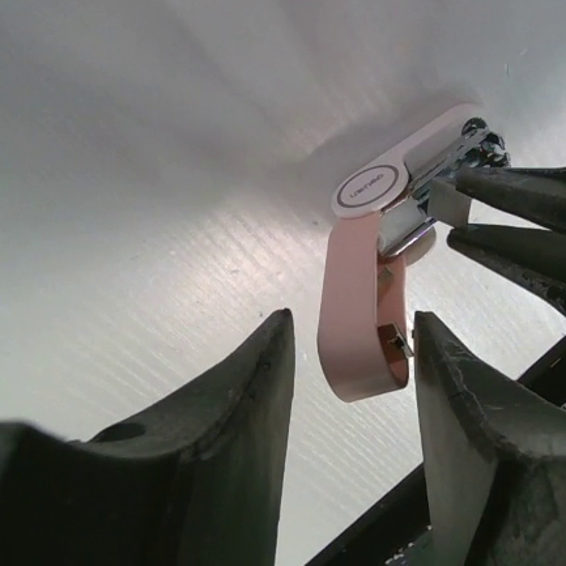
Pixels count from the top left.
Q: State the lateral offset of the small pale pink-and-white plastic stapler with respect to the gripper tips.
A: right: 13 millimeters
Q: How far does the hand have to reach forward to get level with the small pale pink-and-white plastic stapler?
A: 38 millimeters
